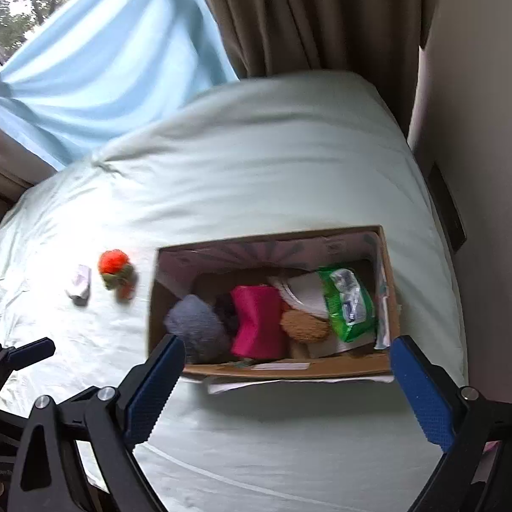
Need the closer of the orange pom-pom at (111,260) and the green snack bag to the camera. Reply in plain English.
From the camera's viewpoint, the closer of the orange pom-pom at (111,260) and the green snack bag is the green snack bag.
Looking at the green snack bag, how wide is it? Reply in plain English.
To fit around the green snack bag, the fingers should spread 5.6 cm.
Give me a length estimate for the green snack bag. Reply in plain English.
At its longest, the green snack bag measures roughly 9.0 cm.
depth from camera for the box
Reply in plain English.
The camera is separated from the box by 40.0 cm.
